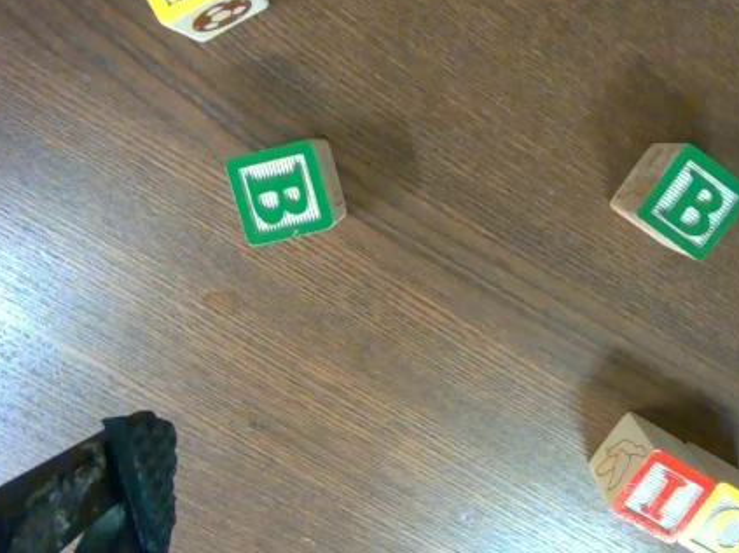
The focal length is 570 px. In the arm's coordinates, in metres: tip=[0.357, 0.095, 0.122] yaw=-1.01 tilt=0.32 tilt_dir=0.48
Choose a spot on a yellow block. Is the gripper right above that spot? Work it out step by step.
Yellow block: at (736, 520)
Spot straight below the gripper: (443, 279)
Gap right in the image ≈ 0.111 m
Gap up in the image ≈ -0.086 m
Image right, in the arm's axes = (cos(yaw), sin(yaw)) = (cos(-1.01), sin(-1.01)) = (0.532, -0.847)
Image up, in the arm's axes = (-sin(yaw), cos(yaw)) = (0.847, 0.532)
Move = gap right × image right + gap up × image up = 0.111 × (0.532, -0.847) + (-0.086) × (0.847, 0.532) = (-0.014, -0.140) m
New position = tip + move = (0.357, 0.095) + (-0.014, -0.140) = (0.343, -0.045) m
Length of the move = √((-0.014)² + (-0.140)²) = 0.141 m
Lined up (within 0.02 m)? 0.141 ≥ 0.02, so no
